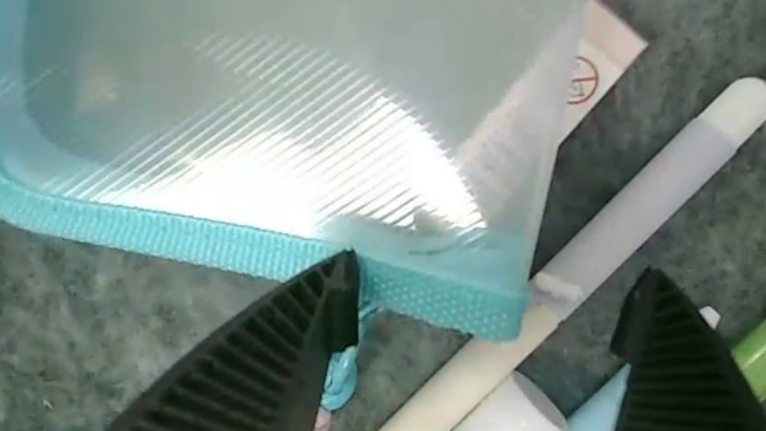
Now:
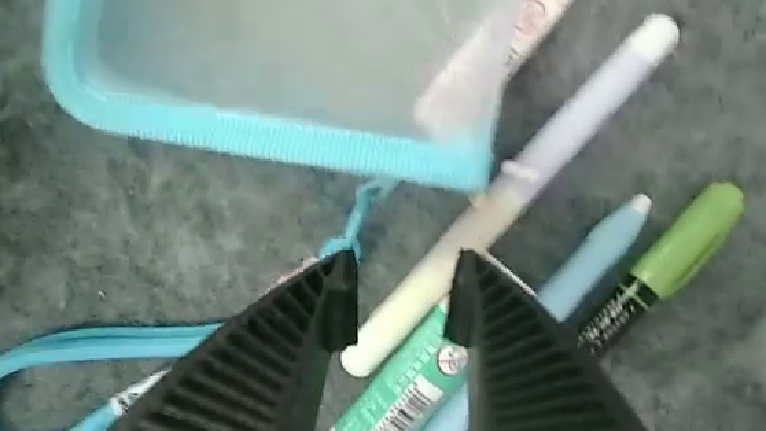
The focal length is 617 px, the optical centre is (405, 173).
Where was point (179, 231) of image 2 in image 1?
[136, 336]
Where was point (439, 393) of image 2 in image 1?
out of view
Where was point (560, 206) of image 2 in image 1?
[606, 308]
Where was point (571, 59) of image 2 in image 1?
[630, 126]
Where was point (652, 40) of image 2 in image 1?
[739, 114]
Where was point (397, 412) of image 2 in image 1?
out of view
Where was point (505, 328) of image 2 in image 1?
on the gripper
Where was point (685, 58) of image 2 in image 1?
out of view
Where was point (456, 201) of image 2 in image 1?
hidden
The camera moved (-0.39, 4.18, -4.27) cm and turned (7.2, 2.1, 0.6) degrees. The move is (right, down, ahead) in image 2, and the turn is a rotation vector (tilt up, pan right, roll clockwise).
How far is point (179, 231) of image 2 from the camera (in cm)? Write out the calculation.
In image 1: (136, 336)
Lens distortion: small
Corrected for the turn = (136, 336) rotated by (-7.2, -2.1, -0.6) degrees = (98, 429)
Shift in y = 429 - 231 = 198 px
Pixels from centre = 429 - 173 = 256 px
Depth = (focal length × move down - pixels from centre × move ahead) / shift = (617 × 4.18 - 256 × (-4.27)) / 198 = (2579.06 - (-1093.12)) / 198 = 3672.18 / 198 = 18.5 cm
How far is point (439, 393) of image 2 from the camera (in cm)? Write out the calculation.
In image 1: out of view, so can't triangulate
Estimated depth ≈ 17.5 cm
